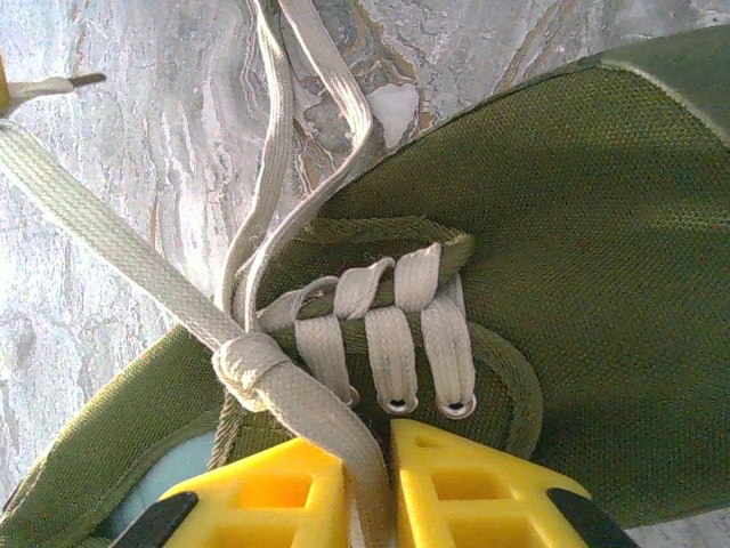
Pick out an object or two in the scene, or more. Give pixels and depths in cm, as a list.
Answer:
- single knot (249, 368): 8.0 cm

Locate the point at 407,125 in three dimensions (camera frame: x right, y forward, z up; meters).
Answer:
(0.014, 0.148, 0.050)

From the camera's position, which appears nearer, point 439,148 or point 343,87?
point 439,148

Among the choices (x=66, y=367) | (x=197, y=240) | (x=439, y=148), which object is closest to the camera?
(x=439, y=148)

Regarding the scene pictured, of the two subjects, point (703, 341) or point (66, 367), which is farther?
point (66, 367)

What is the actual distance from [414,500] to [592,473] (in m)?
0.045

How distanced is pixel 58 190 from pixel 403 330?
70mm

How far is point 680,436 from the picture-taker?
0.269ft

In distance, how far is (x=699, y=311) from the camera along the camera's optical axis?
83 mm

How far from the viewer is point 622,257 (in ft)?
0.298

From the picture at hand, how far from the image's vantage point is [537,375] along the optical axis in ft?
0.288

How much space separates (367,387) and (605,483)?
0.162 feet

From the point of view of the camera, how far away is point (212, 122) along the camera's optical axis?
0.591ft

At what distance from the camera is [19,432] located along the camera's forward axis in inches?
8.62

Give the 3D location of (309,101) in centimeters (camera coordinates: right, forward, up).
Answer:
(-2.1, 16.3, 6.4)

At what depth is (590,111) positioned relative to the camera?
0.316 ft

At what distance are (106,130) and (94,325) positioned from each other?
0.090 metres

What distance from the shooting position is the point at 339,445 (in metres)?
0.077
